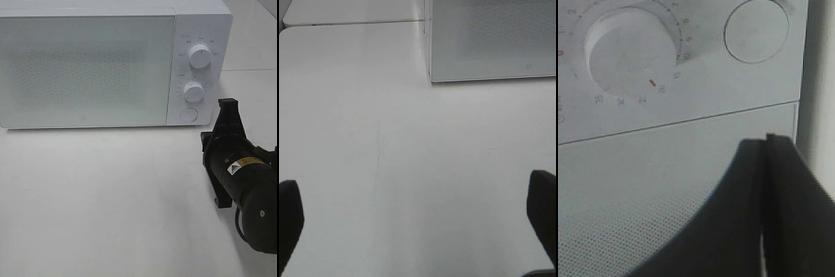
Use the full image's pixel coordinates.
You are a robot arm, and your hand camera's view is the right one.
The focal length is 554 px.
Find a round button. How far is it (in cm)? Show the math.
Location: (756, 30)
Endpoints: (737, 59), (776, 1)
Apparent size = sqrt((776 - 737)**2 + (59 - 1)**2) = 70 px
True size ~ 3.1 cm
Distance from the camera = focal length * true size / apparent size = 554 * 3.1 / 70 = 24.5 cm
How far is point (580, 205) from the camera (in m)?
0.241
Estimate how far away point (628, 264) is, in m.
0.267
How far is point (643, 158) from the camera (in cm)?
24.4
